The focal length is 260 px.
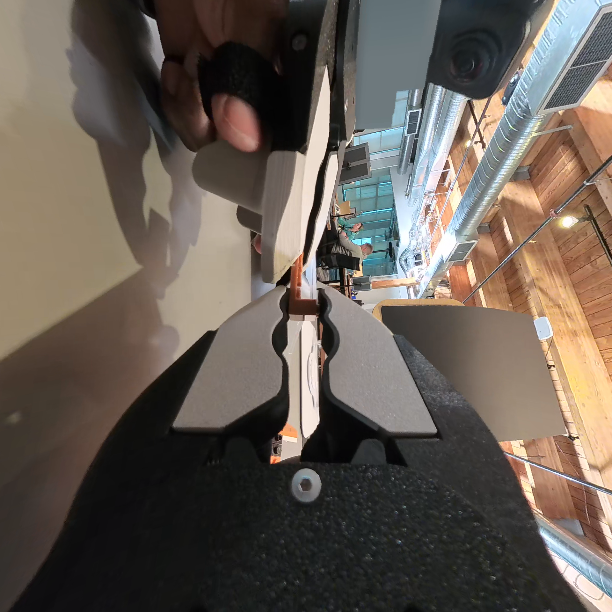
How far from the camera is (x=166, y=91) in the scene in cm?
13.6

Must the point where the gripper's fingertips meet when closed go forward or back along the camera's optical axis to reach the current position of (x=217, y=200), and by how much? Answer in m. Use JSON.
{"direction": "forward", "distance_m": 0.075}

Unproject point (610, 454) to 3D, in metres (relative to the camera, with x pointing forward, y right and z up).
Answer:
(2.468, 2.928, -1.426)

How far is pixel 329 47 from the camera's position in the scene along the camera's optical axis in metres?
0.105

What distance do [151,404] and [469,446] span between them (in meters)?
0.081

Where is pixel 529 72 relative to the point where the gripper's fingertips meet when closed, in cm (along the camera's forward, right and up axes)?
(206.1, 192.4, 199.5)

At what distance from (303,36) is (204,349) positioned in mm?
120

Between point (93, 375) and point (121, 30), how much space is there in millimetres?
177

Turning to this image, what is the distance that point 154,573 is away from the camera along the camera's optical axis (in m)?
0.039

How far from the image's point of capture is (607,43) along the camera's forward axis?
1.757 m

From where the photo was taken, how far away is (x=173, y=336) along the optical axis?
0.155 metres

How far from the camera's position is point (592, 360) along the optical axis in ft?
8.981

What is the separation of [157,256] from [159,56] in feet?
0.429

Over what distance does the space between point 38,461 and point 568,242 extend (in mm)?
4419

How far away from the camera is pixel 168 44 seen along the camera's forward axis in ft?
0.435

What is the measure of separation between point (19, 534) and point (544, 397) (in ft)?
2.719

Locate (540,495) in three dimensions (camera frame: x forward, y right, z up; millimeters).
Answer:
(3435, 3141, -2535)

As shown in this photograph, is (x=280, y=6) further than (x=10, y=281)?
Yes

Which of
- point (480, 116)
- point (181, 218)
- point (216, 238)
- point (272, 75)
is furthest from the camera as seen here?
point (480, 116)

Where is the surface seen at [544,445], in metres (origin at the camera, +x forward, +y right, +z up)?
(3.580, 3.331, -1.949)

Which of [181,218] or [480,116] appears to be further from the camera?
[480,116]

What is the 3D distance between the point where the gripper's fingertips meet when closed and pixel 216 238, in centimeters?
11.3

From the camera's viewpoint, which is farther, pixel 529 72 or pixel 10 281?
pixel 529 72

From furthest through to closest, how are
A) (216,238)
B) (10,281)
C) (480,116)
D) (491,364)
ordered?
(480,116)
(491,364)
(216,238)
(10,281)

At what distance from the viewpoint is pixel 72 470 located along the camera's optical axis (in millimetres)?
96

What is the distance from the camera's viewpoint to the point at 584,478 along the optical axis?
3.031 metres

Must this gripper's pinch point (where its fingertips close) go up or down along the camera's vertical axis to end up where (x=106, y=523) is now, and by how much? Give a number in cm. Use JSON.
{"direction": "down", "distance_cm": 4.8}
